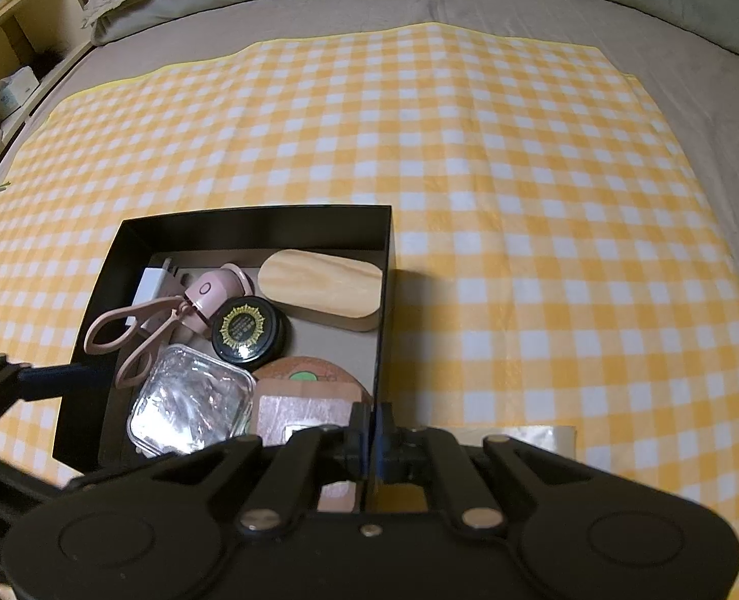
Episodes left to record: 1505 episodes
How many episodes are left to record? 1505 episodes
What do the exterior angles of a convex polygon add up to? They add up to 360 degrees, taking one at each vertex.
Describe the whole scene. A black-sided open box sits on a checked cloth, holding small items such as an eyelash curler, a round jar, a rounded wooden piece and a shiny clear-looking square case. A dark gripper reaches in from the bottom of the view, and a grey fabric surface shows beyond the cloth.
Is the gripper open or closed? The gripper looks closed or nearly closed, with its fingers close together.
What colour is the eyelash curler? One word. Pink
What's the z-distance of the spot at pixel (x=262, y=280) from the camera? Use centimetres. 24.4
